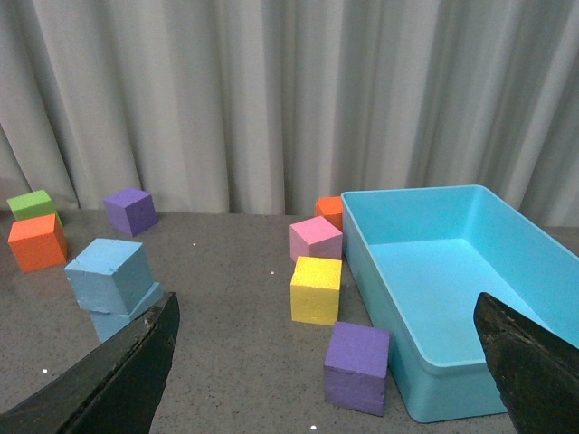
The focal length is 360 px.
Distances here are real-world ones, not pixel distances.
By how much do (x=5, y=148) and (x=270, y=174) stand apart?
0.495m

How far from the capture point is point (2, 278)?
21.42 inches

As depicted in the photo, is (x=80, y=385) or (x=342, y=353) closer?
(x=80, y=385)

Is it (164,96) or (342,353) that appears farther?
(164,96)

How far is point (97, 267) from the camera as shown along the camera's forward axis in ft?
1.231

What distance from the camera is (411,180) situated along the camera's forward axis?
0.681m

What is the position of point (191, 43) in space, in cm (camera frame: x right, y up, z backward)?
(-15.4, 27.9, -56.0)

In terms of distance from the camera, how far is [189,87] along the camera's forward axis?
0.590m

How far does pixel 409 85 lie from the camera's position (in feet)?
1.946

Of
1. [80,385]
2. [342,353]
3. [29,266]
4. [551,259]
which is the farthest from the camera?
[29,266]

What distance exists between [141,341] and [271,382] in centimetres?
34.0

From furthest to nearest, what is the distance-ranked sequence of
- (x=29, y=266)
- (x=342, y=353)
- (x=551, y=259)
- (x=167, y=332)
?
1. (x=29, y=266)
2. (x=551, y=259)
3. (x=342, y=353)
4. (x=167, y=332)

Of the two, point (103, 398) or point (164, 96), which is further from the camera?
point (164, 96)

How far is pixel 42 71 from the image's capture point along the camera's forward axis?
1.996 feet

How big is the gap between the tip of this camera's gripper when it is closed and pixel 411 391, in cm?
29.2

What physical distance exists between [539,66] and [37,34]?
0.819 m

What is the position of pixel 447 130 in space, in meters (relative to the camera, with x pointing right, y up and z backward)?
(0.291, 0.168, -0.662)

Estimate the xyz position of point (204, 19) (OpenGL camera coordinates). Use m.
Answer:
(-0.132, 0.315, -0.557)

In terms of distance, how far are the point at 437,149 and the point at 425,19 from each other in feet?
0.772

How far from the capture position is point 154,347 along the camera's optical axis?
0.086 meters

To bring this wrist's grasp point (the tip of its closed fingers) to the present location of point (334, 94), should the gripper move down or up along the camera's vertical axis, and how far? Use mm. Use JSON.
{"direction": "up", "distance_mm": 238}

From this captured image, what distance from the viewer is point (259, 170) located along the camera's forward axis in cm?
67.8

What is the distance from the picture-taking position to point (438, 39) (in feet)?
1.830

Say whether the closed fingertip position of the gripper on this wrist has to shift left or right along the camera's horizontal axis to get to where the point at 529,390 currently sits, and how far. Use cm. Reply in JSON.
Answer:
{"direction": "right", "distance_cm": 4.4}

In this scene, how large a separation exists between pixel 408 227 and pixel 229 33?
434 mm

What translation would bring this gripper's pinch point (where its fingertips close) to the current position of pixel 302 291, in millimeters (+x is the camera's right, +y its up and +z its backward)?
(7, -61, -329)

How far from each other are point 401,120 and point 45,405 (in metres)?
0.651
